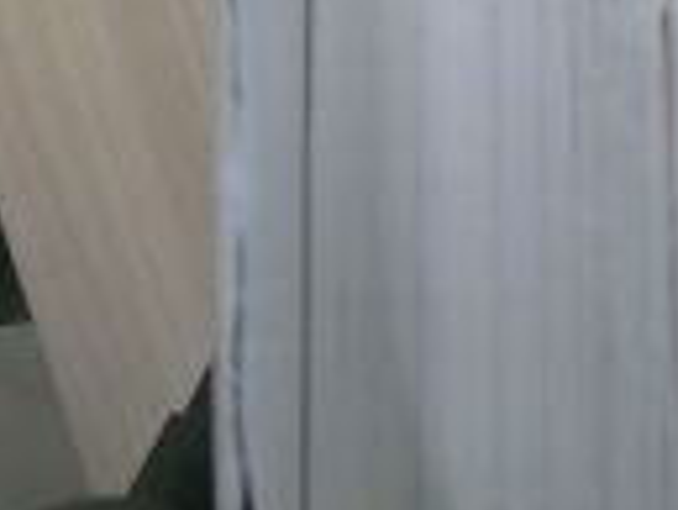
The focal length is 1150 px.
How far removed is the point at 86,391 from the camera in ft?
0.893

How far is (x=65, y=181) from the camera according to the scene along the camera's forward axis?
0.279 m

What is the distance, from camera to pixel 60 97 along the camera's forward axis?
0.926ft

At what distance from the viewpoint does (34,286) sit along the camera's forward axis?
0.911ft

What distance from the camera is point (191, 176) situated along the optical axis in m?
0.274
